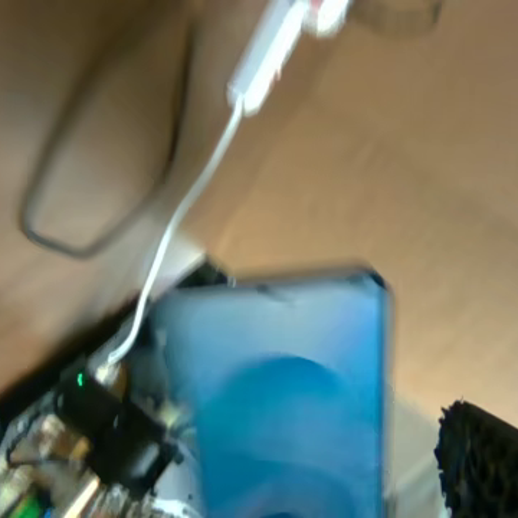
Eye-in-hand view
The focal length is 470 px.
Question: Tell the distance of the fingers tips to the phone. Measure in meters. No need to be exact.
Answer: 0.07

